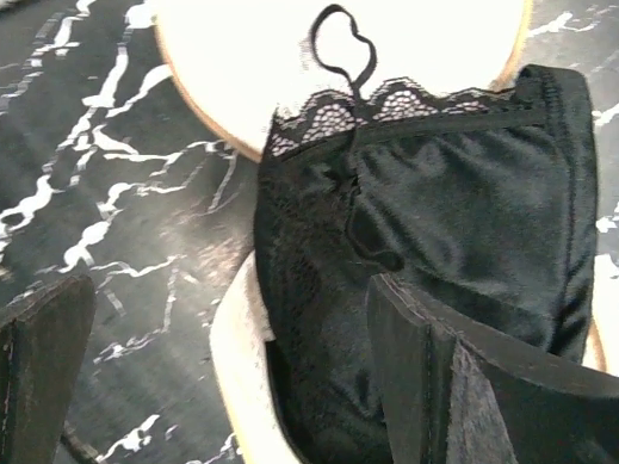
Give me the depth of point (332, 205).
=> Close to 18.7 cm.
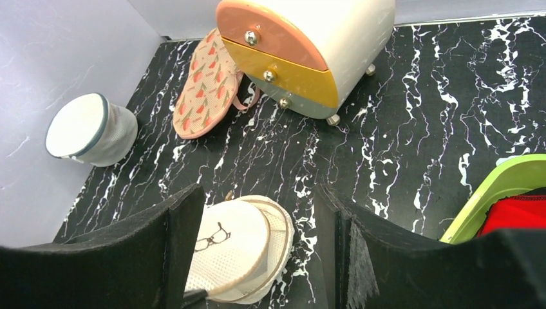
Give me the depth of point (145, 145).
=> Close to 68.5 cm.
